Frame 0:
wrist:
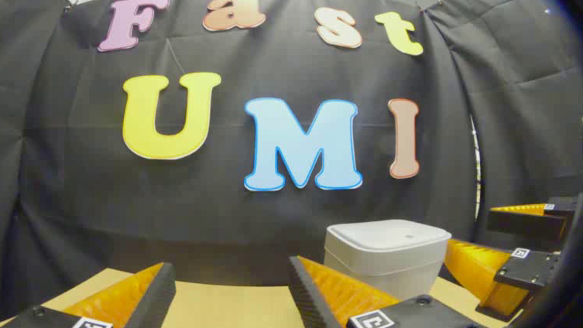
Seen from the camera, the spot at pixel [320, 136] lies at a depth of 848 mm.
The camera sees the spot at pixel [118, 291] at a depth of 87 mm.
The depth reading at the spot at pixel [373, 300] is 100 mm.
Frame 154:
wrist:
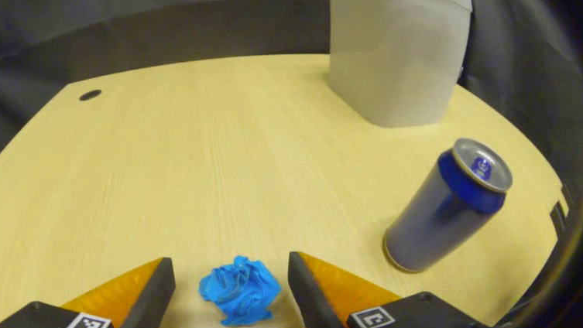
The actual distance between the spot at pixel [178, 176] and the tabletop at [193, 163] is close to 27 mm.
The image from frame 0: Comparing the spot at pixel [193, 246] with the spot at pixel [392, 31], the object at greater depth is the spot at pixel [392, 31].
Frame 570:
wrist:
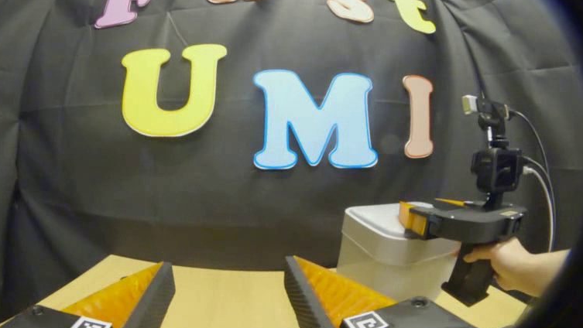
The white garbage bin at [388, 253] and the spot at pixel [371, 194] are 495 mm apart.
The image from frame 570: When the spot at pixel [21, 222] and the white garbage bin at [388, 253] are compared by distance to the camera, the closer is the white garbage bin at [388, 253].
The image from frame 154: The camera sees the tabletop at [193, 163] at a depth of 264 mm.
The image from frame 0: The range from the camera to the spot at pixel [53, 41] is 596 mm.
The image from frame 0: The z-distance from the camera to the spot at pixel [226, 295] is 668 mm.
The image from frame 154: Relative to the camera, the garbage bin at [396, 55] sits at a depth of 291 mm.
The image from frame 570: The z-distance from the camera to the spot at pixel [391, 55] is 840 mm.
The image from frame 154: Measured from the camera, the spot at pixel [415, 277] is 181 mm away.
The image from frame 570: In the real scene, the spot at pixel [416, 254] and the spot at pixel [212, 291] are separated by 529 mm, point to point.
